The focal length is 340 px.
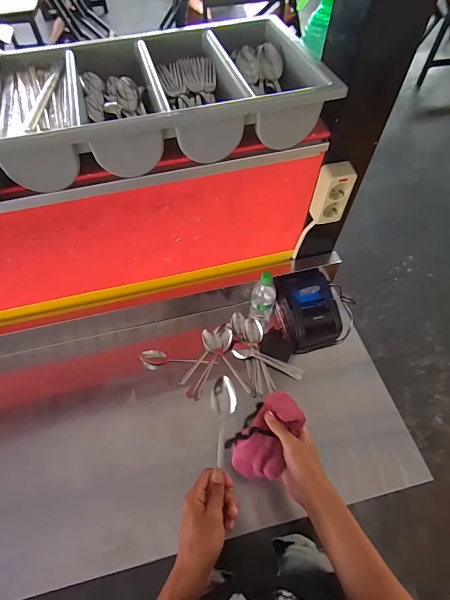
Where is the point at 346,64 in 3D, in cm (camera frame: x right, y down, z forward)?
(17.8, -34.6, 50.7)

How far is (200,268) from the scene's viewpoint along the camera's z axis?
0.79 meters

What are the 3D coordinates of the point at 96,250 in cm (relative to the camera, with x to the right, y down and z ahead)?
(-26.1, -10.1, 67.9)

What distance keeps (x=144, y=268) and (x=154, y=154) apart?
0.31 meters

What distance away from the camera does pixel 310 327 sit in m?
0.78

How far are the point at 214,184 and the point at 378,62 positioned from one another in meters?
0.30

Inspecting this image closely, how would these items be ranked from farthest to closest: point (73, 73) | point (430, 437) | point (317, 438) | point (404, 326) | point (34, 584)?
point (404, 326) → point (430, 437) → point (317, 438) → point (34, 584) → point (73, 73)

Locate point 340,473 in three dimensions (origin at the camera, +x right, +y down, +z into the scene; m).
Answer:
(0.239, 0.361, 0.712)

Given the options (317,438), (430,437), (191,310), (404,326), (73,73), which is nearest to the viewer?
(73,73)

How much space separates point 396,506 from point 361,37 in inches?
61.09

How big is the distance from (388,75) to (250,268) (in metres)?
0.47

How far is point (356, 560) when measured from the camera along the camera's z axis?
417 mm

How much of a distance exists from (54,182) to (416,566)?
1696 mm

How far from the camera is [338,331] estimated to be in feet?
2.56

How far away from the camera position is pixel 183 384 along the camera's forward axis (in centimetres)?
76.8

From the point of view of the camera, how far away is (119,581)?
3.654 feet

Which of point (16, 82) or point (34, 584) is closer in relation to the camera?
point (16, 82)

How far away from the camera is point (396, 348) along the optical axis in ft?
5.87

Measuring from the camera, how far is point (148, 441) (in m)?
0.71

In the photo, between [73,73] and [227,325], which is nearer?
[73,73]

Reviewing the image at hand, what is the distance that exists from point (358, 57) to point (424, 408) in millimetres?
1571

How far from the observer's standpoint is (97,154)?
46.2cm

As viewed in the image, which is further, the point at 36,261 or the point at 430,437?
the point at 430,437
